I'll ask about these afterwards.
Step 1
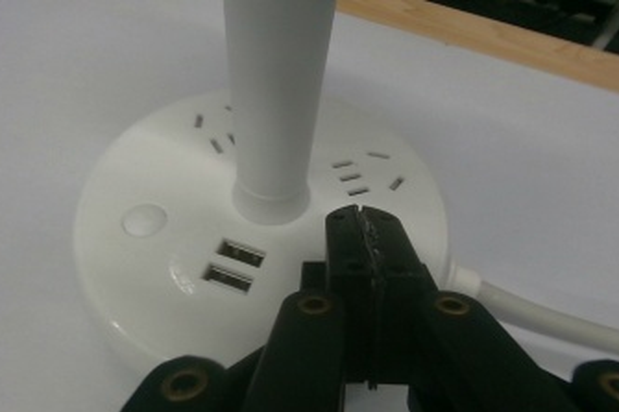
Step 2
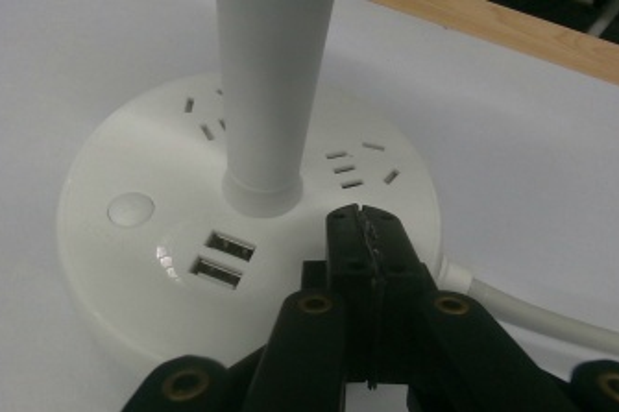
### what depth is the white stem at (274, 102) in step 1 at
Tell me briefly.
The distance between the lens and the white stem at (274, 102) in step 1 is 0.090 m.

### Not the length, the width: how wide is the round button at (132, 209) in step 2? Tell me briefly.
Measured across, the round button at (132, 209) in step 2 comes to 0.013 m.

